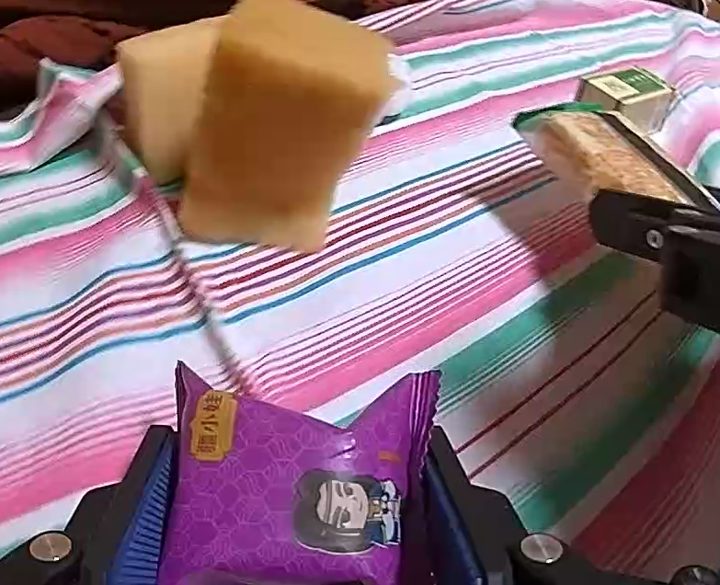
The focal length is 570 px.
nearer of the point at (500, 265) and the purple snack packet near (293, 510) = the purple snack packet near (293, 510)
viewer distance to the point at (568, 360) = 0.17 m
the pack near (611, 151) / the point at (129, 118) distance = 0.19 m
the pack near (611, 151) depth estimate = 0.19 m
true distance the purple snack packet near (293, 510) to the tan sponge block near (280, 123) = 0.12 m
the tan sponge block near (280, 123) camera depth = 0.17 m
